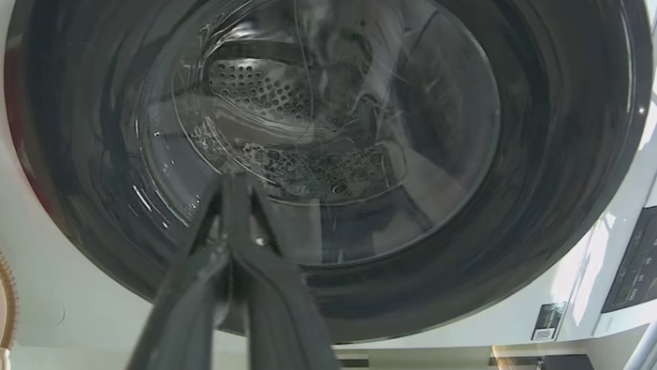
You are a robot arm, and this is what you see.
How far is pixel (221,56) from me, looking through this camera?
Along the camera's viewing axis, pixel (221,56) is 36.3 cm out.
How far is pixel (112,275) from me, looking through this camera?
Along the camera's viewing axis, pixel (112,275) is 43.5 cm out.
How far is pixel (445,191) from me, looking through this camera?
Along the camera's viewing axis, pixel (445,191) is 43.0 cm out.
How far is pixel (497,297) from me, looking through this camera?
Along the camera's viewing axis, pixel (497,297) is 46.5 cm out.
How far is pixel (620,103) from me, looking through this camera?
Along the camera's viewing axis, pixel (620,103) is 33.6 cm out.
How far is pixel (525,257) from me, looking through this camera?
Along the camera's viewing axis, pixel (525,257) is 43.1 cm out.
